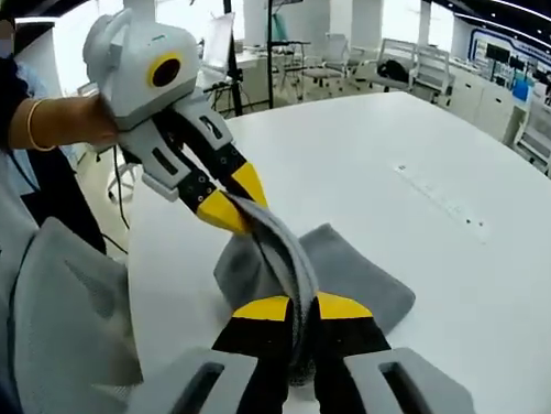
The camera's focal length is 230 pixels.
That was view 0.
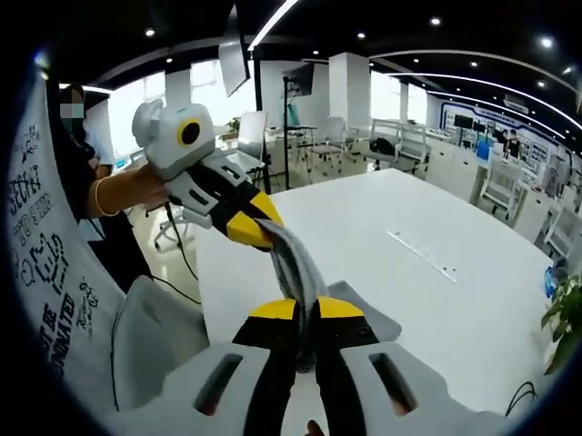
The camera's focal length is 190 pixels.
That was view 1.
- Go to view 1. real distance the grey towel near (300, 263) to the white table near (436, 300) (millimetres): 417
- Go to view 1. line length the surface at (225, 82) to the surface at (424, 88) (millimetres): 7767
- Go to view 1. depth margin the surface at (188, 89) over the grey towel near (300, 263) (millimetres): 3183
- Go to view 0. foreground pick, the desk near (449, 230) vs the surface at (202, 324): surface at (202, 324)
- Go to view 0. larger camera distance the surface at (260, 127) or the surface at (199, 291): surface at (260, 127)
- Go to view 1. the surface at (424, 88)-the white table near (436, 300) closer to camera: white table near (436, 300)
